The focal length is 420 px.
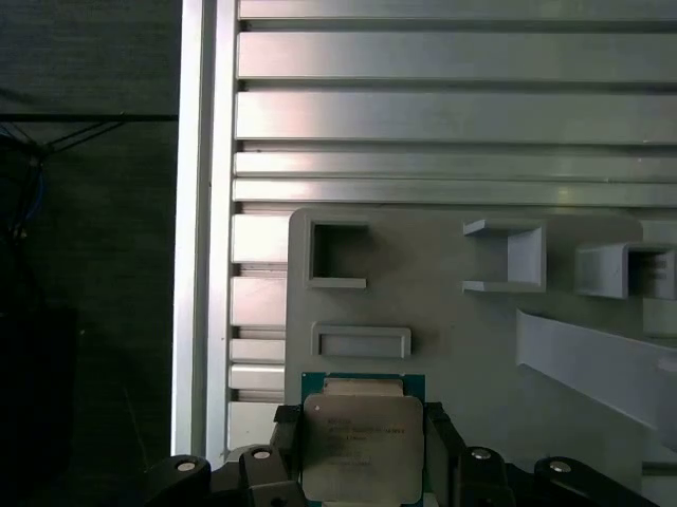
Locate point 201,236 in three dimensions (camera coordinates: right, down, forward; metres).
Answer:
(-0.087, -0.014, 0.271)

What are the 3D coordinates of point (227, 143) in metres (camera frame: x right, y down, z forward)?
(-0.070, -0.074, 0.271)

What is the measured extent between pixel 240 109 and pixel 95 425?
1161mm

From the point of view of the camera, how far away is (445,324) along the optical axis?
10.08 inches

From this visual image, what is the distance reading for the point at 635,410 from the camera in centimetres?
15.1

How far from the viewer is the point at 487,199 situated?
0.869ft

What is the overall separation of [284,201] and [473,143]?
0.414 feet

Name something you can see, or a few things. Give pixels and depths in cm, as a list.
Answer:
- small shallow rectangular pocket [361,341]: 24.9 cm
- gray tray [465,343]: 25.5 cm

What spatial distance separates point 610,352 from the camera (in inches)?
6.54

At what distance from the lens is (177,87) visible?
1.152m

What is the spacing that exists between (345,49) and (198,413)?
0.254 metres

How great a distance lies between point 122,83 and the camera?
1162 millimetres

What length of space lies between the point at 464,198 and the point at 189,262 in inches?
7.08

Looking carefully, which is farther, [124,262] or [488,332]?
[124,262]

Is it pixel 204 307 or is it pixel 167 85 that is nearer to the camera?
pixel 204 307

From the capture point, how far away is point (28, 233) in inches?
45.24

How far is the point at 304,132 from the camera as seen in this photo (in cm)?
27.0
